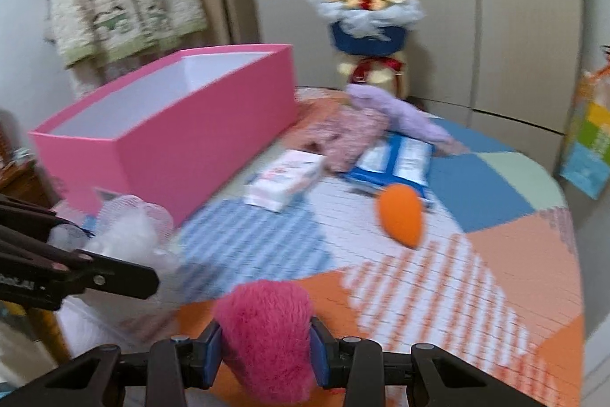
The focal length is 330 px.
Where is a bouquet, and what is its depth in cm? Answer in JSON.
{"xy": [367, 22], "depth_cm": 57.5}
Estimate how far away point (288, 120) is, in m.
0.421
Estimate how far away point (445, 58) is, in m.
0.750
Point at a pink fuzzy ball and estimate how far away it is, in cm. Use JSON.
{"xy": [266, 347], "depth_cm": 12.8}
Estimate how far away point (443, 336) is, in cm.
19.1
